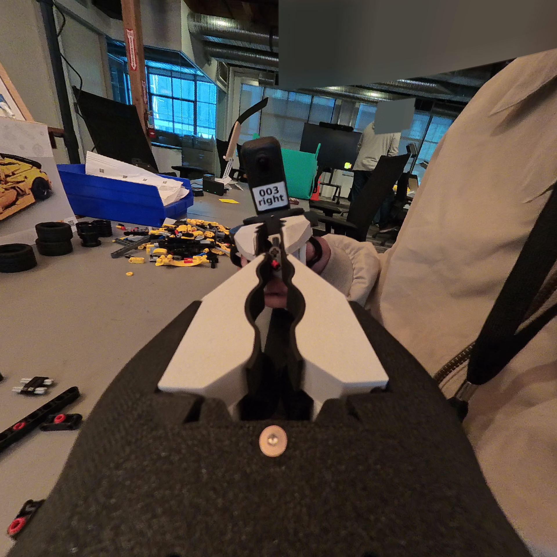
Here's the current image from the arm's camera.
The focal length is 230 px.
The point at x=58, y=142 is how far from the camera, in centimeters?
Answer:
323.9
Next: the point at x=481, y=432 or the point at x=7, y=38, which is closer to the camera?
Answer:
point at x=481, y=432
How much distance lies between the point at x=58, y=142 and the point at x=29, y=381, point to point, in centimeters?
Answer:
461.5
is the point at x=29, y=381 further away than 9cm from cam
True or false?
Answer:
True.
Say the depth of the point at x=168, y=196. (in centimeters)
Answer:
62.8
